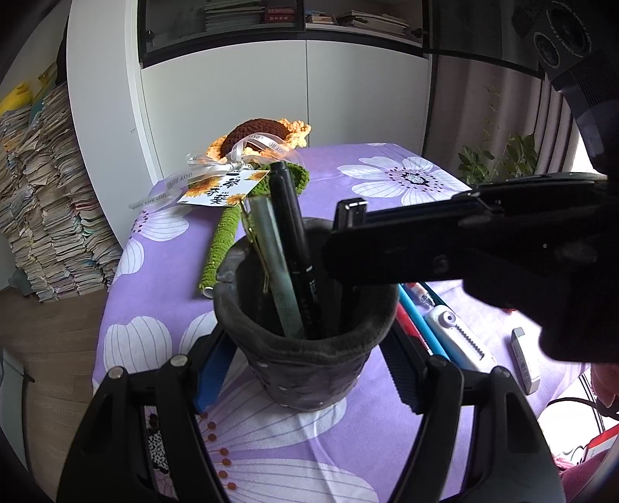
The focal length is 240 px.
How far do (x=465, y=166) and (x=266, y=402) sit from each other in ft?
2.524

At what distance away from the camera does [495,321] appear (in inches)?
6.54

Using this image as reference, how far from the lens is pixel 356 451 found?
10.6cm

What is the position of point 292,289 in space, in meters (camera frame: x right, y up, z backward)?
(-0.008, -0.016, -0.102)

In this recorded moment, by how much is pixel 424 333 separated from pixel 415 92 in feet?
3.162

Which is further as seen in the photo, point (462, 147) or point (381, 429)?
point (462, 147)

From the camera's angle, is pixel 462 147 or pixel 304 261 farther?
pixel 462 147

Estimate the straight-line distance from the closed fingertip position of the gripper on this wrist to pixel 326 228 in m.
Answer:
0.052

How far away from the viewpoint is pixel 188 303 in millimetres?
191

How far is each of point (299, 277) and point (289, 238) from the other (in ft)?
0.057

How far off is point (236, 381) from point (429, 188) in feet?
1.276

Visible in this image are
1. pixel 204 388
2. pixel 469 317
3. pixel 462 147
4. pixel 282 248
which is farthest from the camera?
pixel 462 147

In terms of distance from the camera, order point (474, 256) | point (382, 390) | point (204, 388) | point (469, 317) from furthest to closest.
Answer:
point (469, 317)
point (382, 390)
point (204, 388)
point (474, 256)

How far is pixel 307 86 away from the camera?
24.73 inches

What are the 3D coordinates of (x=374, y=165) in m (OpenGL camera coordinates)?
(0.119, 0.164, -0.414)

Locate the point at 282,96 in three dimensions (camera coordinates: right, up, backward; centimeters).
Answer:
(-8.9, 49.4, -62.9)

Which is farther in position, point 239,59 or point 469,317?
point 239,59

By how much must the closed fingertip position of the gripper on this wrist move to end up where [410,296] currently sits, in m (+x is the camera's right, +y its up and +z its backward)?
(0.088, -0.004, -0.064)

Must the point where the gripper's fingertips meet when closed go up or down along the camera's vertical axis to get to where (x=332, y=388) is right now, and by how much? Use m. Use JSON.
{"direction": "down", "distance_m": 0.023}

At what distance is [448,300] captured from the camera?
191mm

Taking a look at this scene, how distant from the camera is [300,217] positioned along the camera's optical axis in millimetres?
97

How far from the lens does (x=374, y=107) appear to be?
73.7 cm

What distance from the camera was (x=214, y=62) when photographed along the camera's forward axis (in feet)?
1.584

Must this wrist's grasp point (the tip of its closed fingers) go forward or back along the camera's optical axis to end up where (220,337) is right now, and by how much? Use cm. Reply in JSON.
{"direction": "back", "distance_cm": 4.0}

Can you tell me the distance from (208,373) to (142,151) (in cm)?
73.5

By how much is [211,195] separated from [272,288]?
0.769 ft

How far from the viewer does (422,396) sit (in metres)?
0.062
